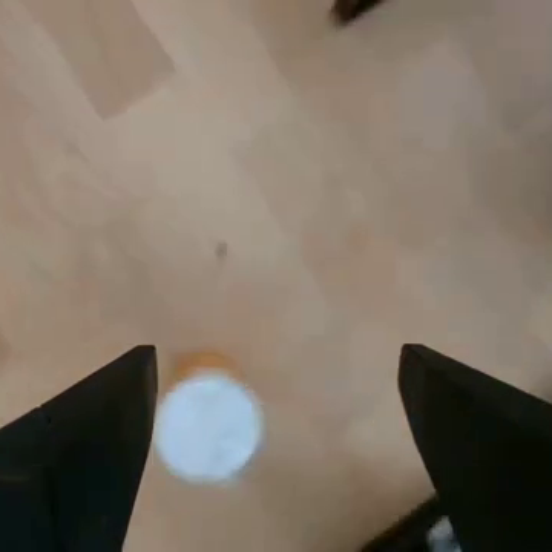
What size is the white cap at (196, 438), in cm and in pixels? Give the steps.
Real span ≈ 4.6 cm
Endpoints: (168, 467), (245, 390)
Span in pixels = √((245 − 168)² + (467 − 390)²) = 109 px
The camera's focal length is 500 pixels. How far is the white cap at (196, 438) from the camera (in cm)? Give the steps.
Distance from the camera = focal length × real span ÷ span in pixels = 500 × 4.6 ÷ 109 = 21.1 cm
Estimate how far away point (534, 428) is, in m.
0.067
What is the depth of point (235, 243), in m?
0.273
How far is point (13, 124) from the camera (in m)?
0.259
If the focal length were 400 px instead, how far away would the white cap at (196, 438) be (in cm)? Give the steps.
Distance from the camera = focal length × real span ÷ span in pixels = 400 × 4.6 ÷ 109 = 16.9 cm
